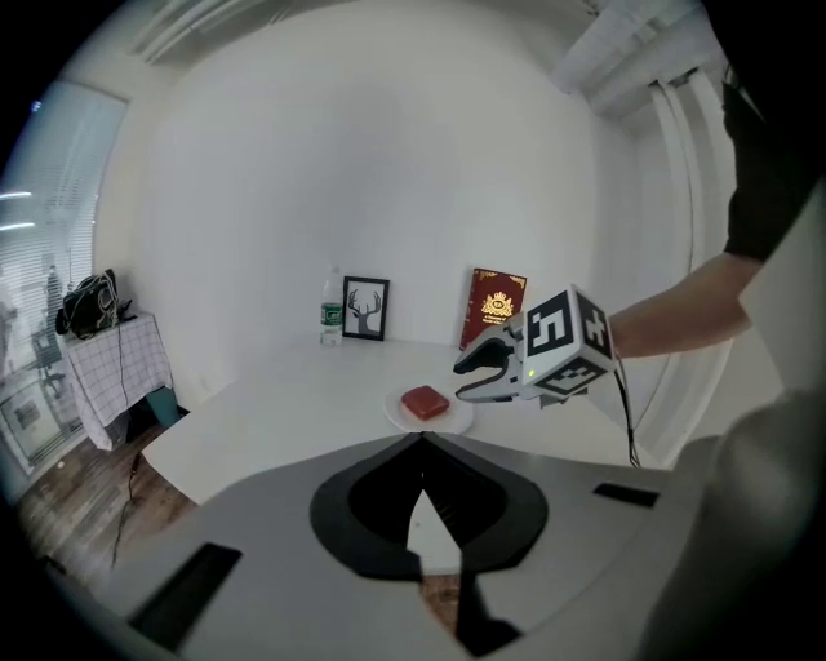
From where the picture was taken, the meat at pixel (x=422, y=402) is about 12.4 inches away.
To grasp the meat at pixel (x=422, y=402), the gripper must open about 2.6 inches.
